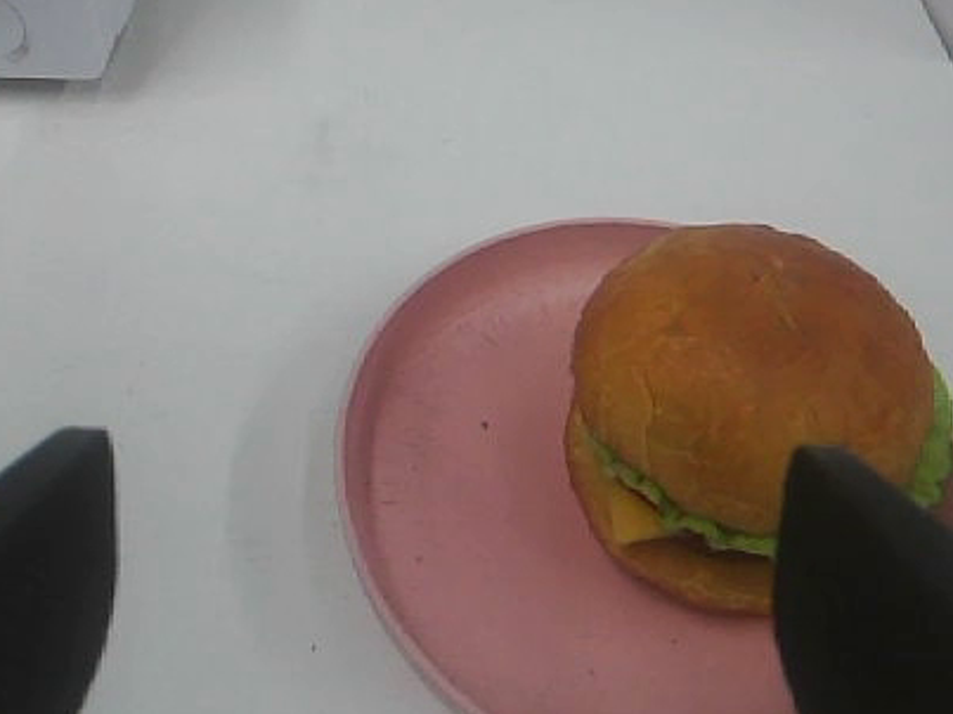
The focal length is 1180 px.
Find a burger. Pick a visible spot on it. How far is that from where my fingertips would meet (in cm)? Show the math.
Where the fingertips would meet: pixel (464, 515), depth ~ 12.0 cm
Burger: pixel (750, 405), depth ~ 29.8 cm
Ahead = object depth - fingertip depth = 29.8 - 12.0 = 17.8 cm
Right of the fingertips ~ 7.2 cm
Down from the fingertips ~ 1.8 cm
Straight-line distance = sqrt(ahead**2 + right**2 + down**2) = sqrt(17.8**2 + 7.2**2 + 1.8**2) = 19.3 cm
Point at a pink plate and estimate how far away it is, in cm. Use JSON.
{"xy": [462, 502], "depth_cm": 38.6}
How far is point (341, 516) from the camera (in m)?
0.389
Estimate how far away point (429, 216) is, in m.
0.487
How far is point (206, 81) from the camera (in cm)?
54.2
